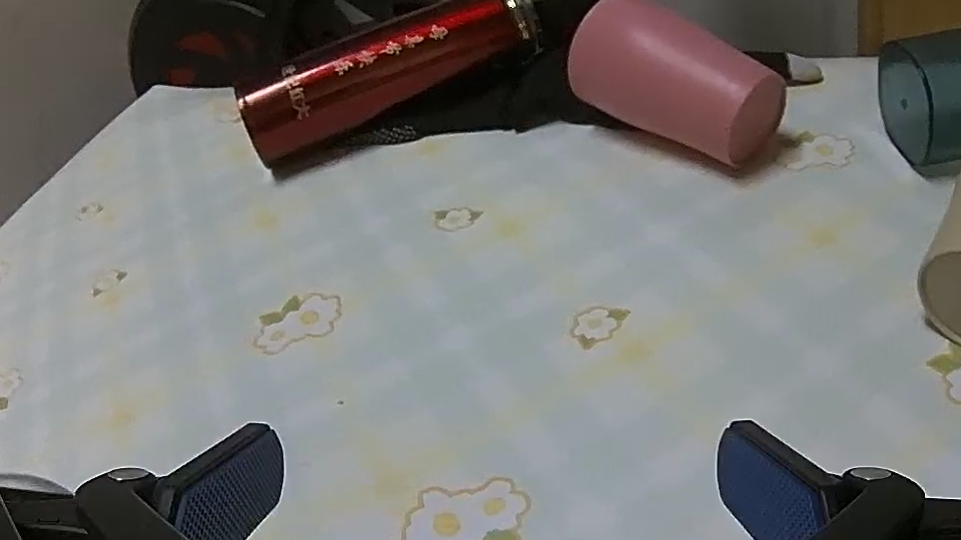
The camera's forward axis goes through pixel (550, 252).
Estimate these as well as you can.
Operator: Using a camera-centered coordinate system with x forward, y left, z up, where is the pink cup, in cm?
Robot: (36.4, -8.1, 8.2)
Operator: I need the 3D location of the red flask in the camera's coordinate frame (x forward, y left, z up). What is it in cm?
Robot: (45.3, 8.0, 11.4)
